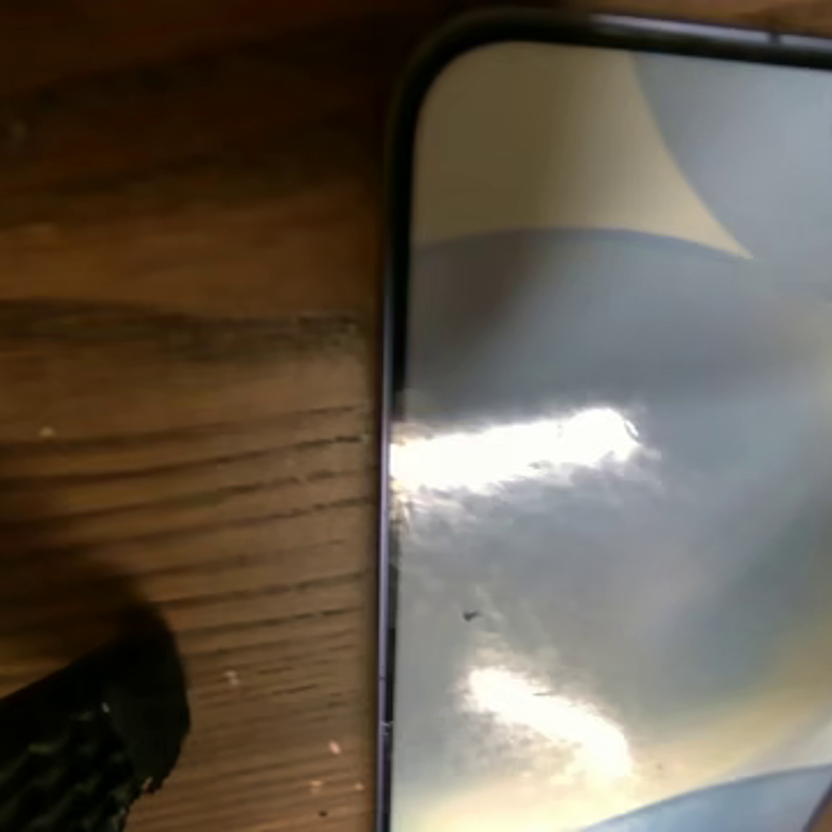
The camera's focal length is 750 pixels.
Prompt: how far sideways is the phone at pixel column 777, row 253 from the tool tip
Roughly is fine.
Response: Right: 1 inch.

